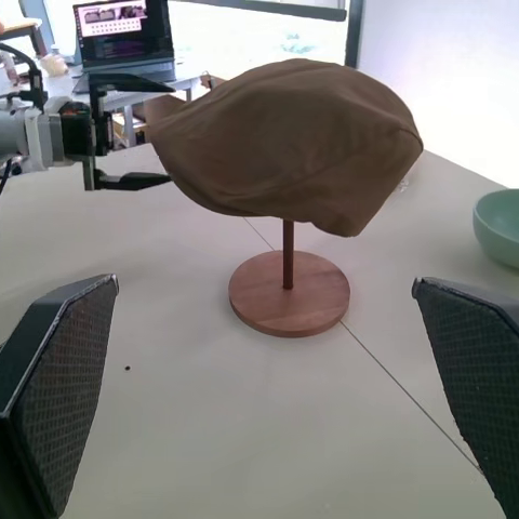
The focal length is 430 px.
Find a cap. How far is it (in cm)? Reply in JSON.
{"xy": [285, 140], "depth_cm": 33.6}
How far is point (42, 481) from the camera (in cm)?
6.4
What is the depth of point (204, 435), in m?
0.365
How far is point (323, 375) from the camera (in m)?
0.403
